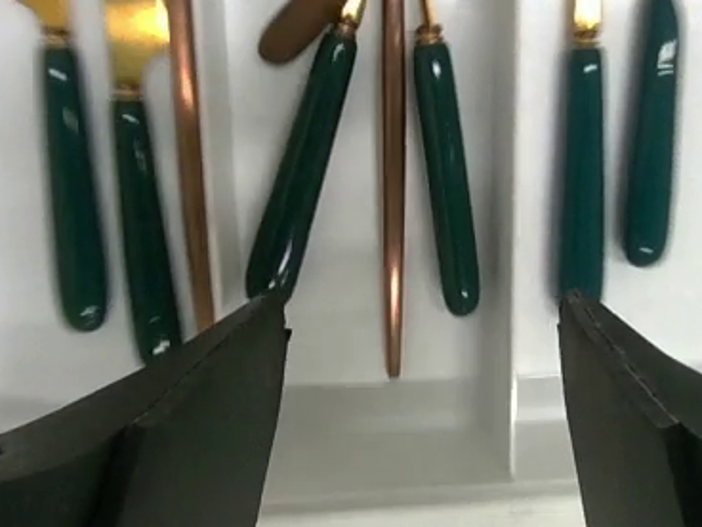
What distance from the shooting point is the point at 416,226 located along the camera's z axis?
22.8 cm

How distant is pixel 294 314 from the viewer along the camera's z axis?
0.777ft

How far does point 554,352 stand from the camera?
0.241 m

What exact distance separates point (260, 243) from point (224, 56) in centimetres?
5.4

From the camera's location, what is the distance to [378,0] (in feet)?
0.683

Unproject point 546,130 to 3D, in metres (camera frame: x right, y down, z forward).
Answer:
(0.059, -0.040, 0.220)

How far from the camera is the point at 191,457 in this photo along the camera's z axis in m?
0.101

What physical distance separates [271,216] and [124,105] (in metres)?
0.050

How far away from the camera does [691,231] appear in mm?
229

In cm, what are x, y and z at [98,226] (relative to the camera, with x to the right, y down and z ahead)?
(-7.1, -1.1, 22.4)

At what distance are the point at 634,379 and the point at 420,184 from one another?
137mm

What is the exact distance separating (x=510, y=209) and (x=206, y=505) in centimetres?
14.3

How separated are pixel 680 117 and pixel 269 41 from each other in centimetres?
12.5

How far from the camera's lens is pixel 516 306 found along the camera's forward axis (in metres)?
0.232

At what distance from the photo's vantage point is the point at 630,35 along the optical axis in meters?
0.212

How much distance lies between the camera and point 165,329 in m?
0.231

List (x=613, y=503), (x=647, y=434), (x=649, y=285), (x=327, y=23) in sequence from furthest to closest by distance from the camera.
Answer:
1. (x=649, y=285)
2. (x=327, y=23)
3. (x=613, y=503)
4. (x=647, y=434)

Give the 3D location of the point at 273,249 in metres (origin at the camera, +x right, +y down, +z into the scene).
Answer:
(-0.022, -0.004, 0.221)

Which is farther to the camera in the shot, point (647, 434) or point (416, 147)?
point (416, 147)

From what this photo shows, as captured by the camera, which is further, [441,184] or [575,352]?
[441,184]

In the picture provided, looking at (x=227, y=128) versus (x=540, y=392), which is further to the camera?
(x=540, y=392)

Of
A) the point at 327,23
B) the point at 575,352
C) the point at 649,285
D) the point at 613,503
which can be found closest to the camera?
the point at 613,503
